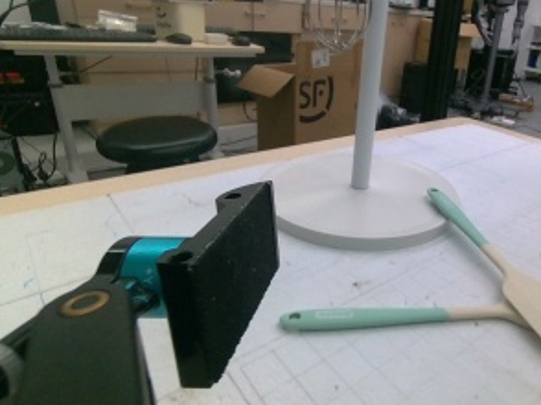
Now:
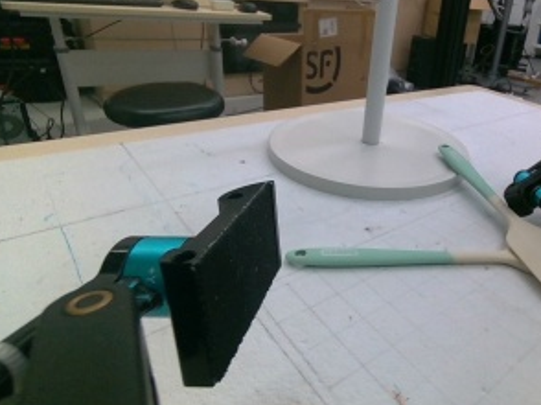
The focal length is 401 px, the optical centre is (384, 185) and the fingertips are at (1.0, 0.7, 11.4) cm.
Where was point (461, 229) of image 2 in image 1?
[451, 280]
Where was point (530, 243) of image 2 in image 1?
[527, 294]
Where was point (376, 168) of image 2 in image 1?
[365, 216]
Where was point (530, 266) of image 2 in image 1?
[529, 319]
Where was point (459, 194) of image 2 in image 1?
[448, 241]
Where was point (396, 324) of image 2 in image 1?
[384, 394]
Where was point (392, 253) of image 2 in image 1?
[386, 312]
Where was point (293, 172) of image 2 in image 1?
[281, 223]
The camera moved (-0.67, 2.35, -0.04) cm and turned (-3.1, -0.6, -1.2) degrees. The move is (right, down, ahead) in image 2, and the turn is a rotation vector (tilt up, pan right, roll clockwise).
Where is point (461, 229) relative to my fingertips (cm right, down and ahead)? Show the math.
Match in image 1: (451, 280)
Lens distortion: small
With the camera's turn undone = (451, 280) rotated by (3.1, 0.6, 1.2) degrees = (453, 259)
Disparity in y = 259 − 229 = 30 px
Pixels from centre = 259 − 185 = 74 px
Depth = (focal length × move down − pixels from centre × move ahead) / disparity = (401 × 2.35 − 74 × (-0.04)) / 30 = (942.35 − (-2.96)) / 30 = 945.31 / 30 = 31.5 cm
Right of the camera = (x − centre x) × depth / focal length = (461 − 384) × 31.5 / 401 = 6.0 cm
Down from the camera = (y − centre y) × depth / focal length = (229 − 185) × 31.5 / 401 = 3.5 cm
From the fingertips = (right, down, depth) − fingertips = (6.0, 3.5, 31.5) − (1.0, 0.7, 11.4) = (5.0, 2.8, 20.1) cm
Would closing now pinch that exact spot? no
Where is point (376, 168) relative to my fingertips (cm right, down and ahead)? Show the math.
Match in image 1: (365, 216)
Lens distortion: small
With the camera's turn undone = (365, 216) rotated by (3.1, 0.6, 1.2) degrees = (369, 194)
Disparity in y = 194 − 168 = 26 px
Pixels from centre = 194 − 185 = 9 px
Depth = (focal length × move down − pixels from centre × move ahead) / disparity = (401 × 2.35 − 9 × (-0.04)) / 26 = (942.35 − (-0.36)) / 26 = 942.71 / 26 = 36.3 cm
Right of the camera = (x − centre x) × depth / focal length = (376 − 384) × 36.3 / 401 = -0.7 cm
Down from the camera = (y − centre y) × depth / focal length = (168 − 185) × 36.3 / 401 = -1.5 cm
From the fingertips = (right, down, depth) − fingertips = (-0.7, -1.5, 36.3) − (1.0, 0.7, 11.4) = (-1.7, -2.2, 24.9) cm
Would closing now pinch that exact spot? no
